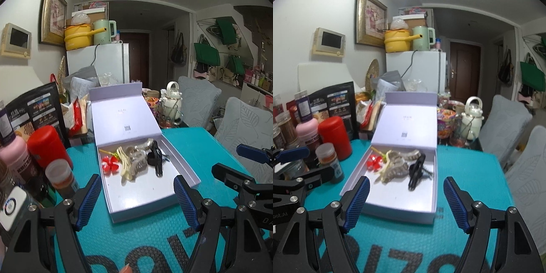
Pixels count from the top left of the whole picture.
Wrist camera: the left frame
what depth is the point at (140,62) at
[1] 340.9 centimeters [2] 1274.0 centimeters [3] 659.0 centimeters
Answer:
1
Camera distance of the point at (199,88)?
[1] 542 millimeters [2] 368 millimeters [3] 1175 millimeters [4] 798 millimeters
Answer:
4
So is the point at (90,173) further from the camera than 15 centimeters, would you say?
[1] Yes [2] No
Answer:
1
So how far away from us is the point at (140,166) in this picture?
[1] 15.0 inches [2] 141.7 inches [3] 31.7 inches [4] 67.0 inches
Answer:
1
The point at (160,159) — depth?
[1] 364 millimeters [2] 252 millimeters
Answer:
1
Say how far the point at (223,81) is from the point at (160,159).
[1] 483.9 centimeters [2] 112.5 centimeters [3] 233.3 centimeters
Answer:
3
